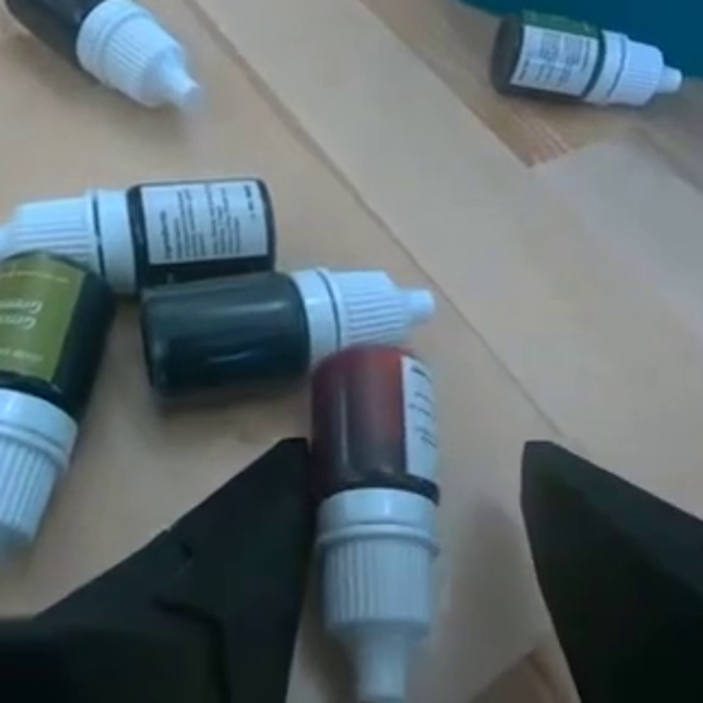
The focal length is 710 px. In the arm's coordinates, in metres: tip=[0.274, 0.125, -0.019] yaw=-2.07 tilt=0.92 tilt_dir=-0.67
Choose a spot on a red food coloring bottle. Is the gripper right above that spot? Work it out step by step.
Red food coloring bottle: at (373, 492)
Where the gripper would land: (415, 466)
Error right in the picture ≈ -0.011 m
Error up in the picture ≈ -0.009 m
Picture right, in the arm's axes = (cos(yaw), sin(yaw)) = (cos(-2.07), sin(-2.07)) = (-0.479, -0.878)
Picture up, in the arm's axes = (-sin(yaw), cos(yaw)) = (0.878, -0.479)
Move = error right × picture right + error up × picture up = -0.011 × (-0.479, -0.878) + (-0.009) × (0.878, -0.479) = (-0.003, 0.014) m
Target = tip + move = (0.274, 0.125) + (-0.003, 0.014) = (0.271, 0.139) m
Length of the move = √((-0.003)² + 0.014²) = 0.014 m
Lined up (within 0.02 m)? 0.014 < 0.02, so yes
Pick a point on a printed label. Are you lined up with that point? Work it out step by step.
Printed label: at (210, 223)
Where the gripper would land: (415, 466)
Error right in the picture ≈ -0.036 m
Error up in the picture ≈ 0.034 m
Picture right, in the arm's axes = (cos(yaw), sin(yaw)) = (cos(-2.07), sin(-2.07)) = (-0.479, -0.878)
Picture up, in the arm's axes = (-sin(yaw), cos(yaw)) = (0.878, -0.479)
Move = error right × picture right + error up × picture up = -0.036 × (-0.479, -0.878) + 0.034 × (0.878, -0.479) = (0.047, 0.015) m
Target = tip + move = (0.274, 0.125) + (0.047, 0.015) = (0.321, 0.140) m
Length of the move = √(0.047² + 0.015²) = 0.049 m
Lined up (within 0.02 m)? 0.049 ≥ 0.02, so no
